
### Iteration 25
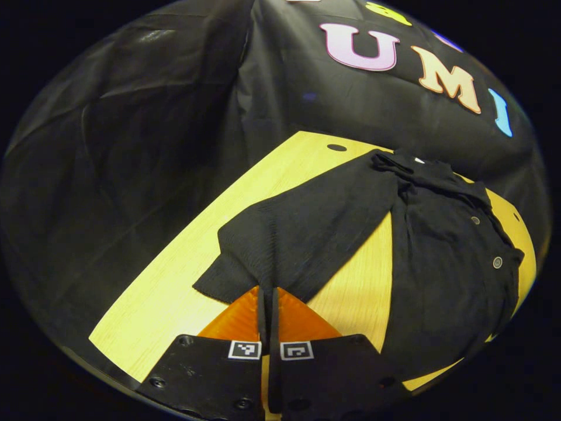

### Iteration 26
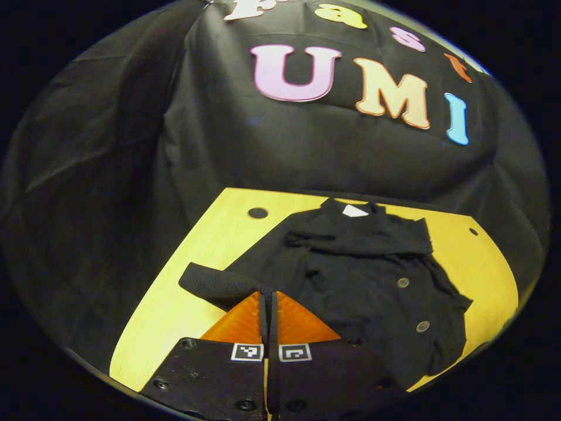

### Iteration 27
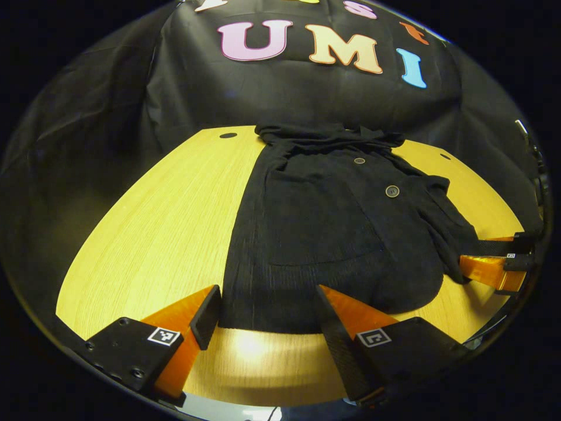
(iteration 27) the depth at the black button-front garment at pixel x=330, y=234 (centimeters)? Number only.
19.2

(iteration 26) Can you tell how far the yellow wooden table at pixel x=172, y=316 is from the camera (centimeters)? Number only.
18.8

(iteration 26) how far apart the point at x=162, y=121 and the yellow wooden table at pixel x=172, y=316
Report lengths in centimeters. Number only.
68.6

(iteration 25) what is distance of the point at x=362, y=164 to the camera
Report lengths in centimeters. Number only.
30.5

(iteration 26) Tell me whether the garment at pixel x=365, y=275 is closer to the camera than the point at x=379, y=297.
no

